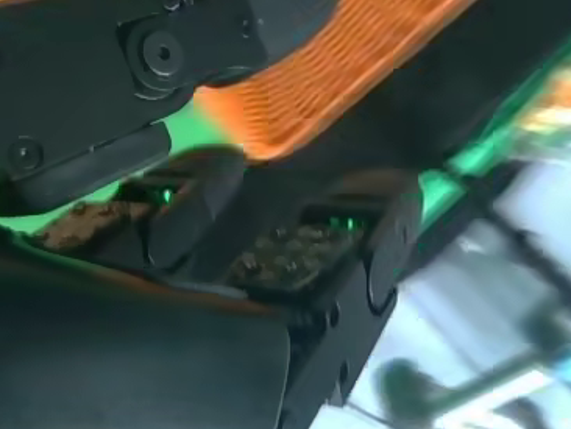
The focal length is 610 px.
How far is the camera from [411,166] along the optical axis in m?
0.869

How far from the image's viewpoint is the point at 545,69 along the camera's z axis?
2.874 feet

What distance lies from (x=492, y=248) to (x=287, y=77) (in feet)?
4.317

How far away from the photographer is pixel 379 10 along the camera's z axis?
0.436m

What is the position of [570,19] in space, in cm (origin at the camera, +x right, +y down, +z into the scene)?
(42.2, -28.9, 86.2)

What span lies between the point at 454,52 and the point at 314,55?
525mm

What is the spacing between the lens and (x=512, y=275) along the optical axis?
159.6 centimetres

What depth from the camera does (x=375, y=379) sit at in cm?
151.6

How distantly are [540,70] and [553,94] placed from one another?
0.089 metres

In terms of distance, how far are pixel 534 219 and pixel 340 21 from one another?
63.98 inches

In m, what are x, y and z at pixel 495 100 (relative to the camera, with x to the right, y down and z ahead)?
(0.306, -0.167, 0.864)

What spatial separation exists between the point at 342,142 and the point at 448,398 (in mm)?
782

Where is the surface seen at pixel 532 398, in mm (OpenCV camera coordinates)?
(661, 489, 1632)

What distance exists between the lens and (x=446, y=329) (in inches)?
73.64

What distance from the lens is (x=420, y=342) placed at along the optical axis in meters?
1.888

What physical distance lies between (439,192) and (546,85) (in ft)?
0.778

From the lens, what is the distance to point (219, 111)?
1.312 feet

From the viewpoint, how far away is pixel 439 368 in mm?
1861
